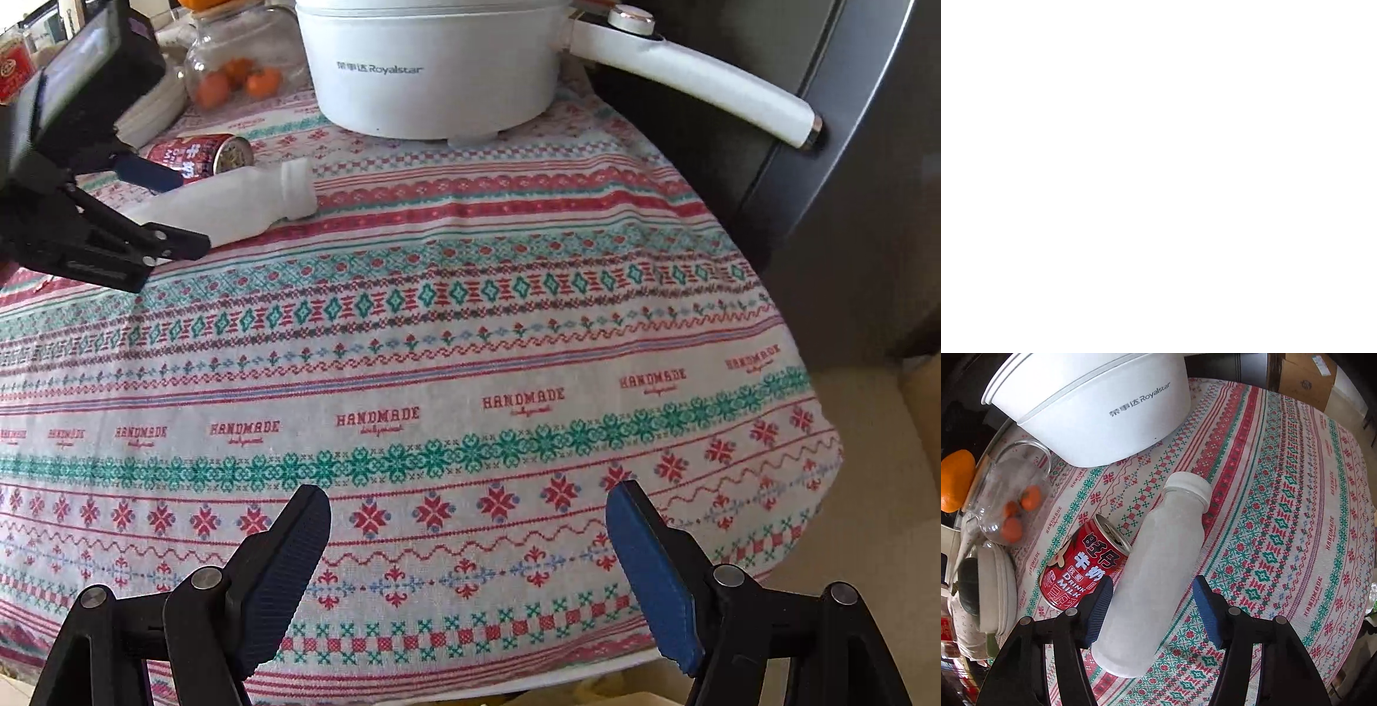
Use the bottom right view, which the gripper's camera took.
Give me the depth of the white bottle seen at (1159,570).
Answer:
roughly 0.099 m
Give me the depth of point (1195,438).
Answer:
roughly 0.163 m
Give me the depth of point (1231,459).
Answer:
roughly 0.147 m
